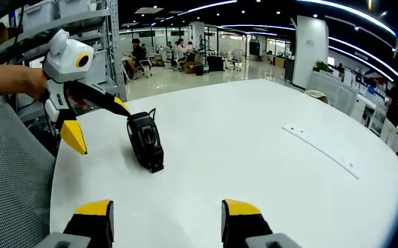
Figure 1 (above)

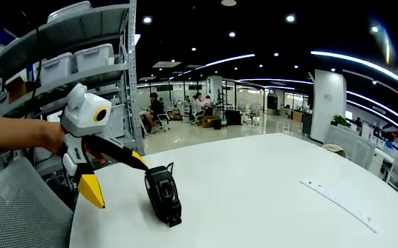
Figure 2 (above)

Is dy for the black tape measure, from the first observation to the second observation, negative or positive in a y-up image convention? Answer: negative
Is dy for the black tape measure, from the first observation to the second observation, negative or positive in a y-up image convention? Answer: negative
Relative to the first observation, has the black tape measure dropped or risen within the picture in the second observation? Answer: dropped
